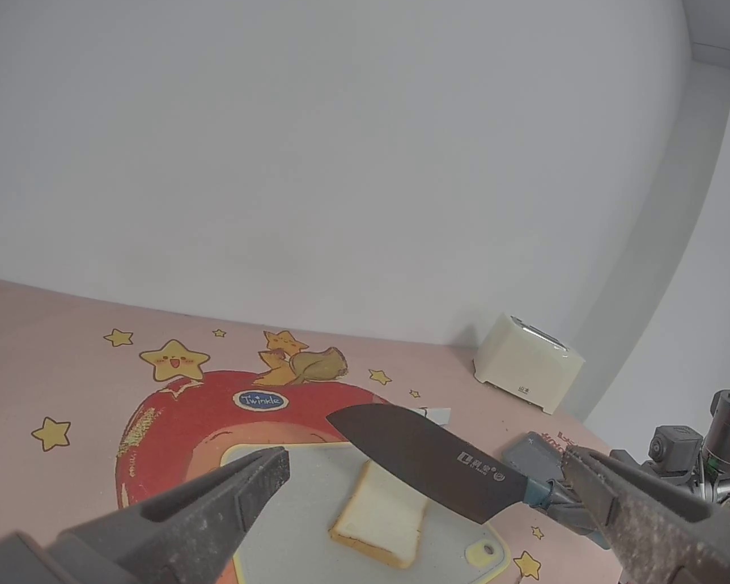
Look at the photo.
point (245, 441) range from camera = 26.7 cm.
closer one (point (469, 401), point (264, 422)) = Point (264, 422).
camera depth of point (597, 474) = 6.0 cm.
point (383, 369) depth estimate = 51.4 cm.
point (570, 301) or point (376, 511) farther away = Point (570, 301).
